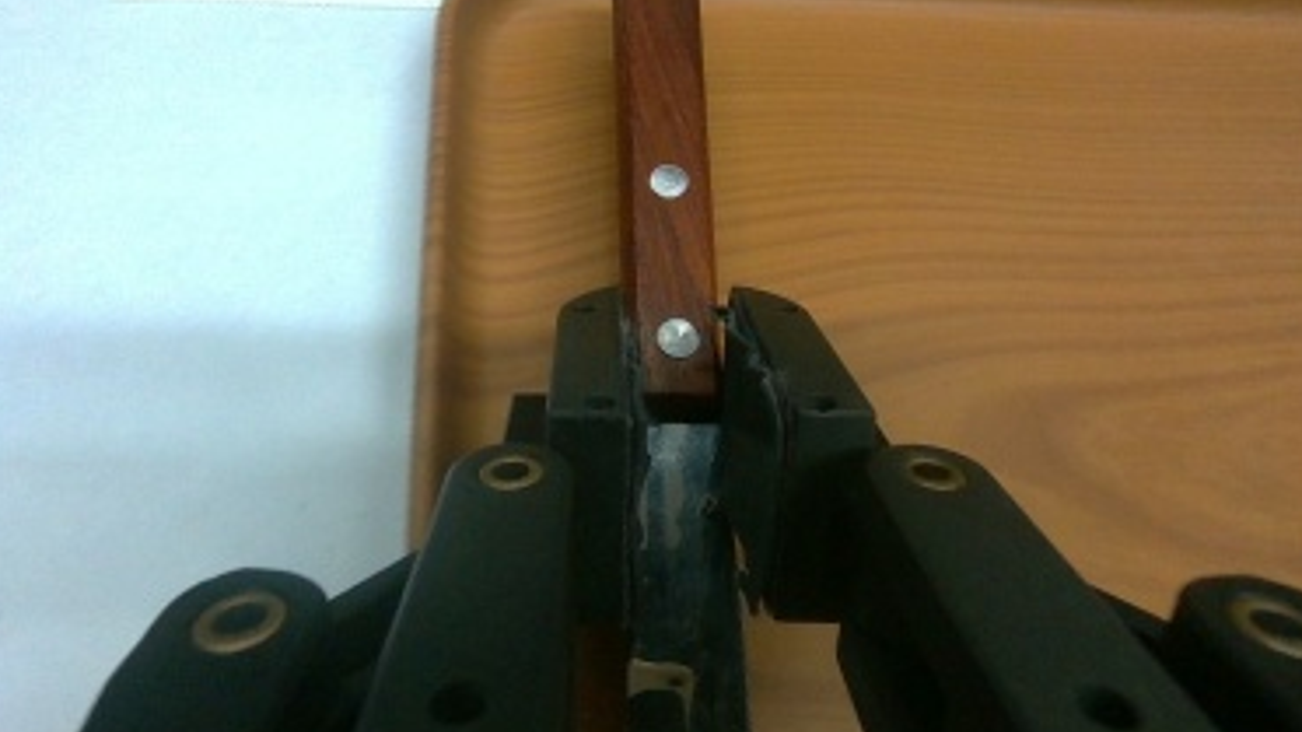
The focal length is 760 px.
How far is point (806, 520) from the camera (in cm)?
7.6
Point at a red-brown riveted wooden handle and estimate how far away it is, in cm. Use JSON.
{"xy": [663, 120], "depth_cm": 11.2}
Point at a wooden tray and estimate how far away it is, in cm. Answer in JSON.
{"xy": [999, 173], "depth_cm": 15.9}
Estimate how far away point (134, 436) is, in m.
0.118
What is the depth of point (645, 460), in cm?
9.0
